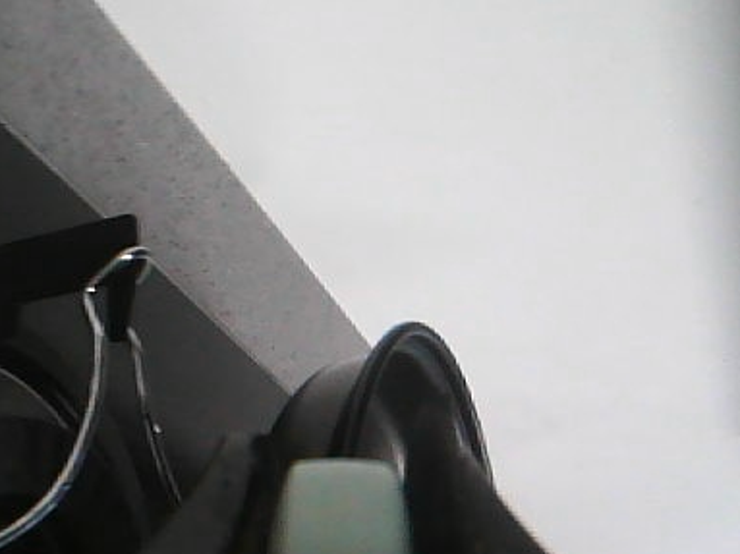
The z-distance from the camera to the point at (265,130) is 47.6 centimeters.
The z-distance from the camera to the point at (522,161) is 49.5 centimeters.
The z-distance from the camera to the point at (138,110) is 42.2 centimeters.
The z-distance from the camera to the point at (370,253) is 57.4 centimeters.
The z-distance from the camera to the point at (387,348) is 19.6 centimeters.
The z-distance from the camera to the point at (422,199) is 52.6 centimeters.
